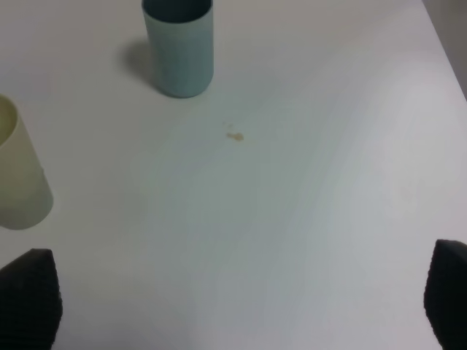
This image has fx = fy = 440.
How big is the gap between the gripper tips and the pale green cup at <18, 176>? Reply in plain English.
Answer: About 11.0 inches straight-line.
The teal cup at <179, 45> right of the gripper? Reply YES or NO.
Answer: NO
how far forward must the claw go to be level with the teal cup at <179, 45>
Reply in plain English.
Answer: 13.7 inches ahead.
In the gripper frame, how far must I translate up or down so I'm aligned with the teal cup at <179, 45>? Reply in plain English.
Answer: 0.9 inches up in the wrist view.
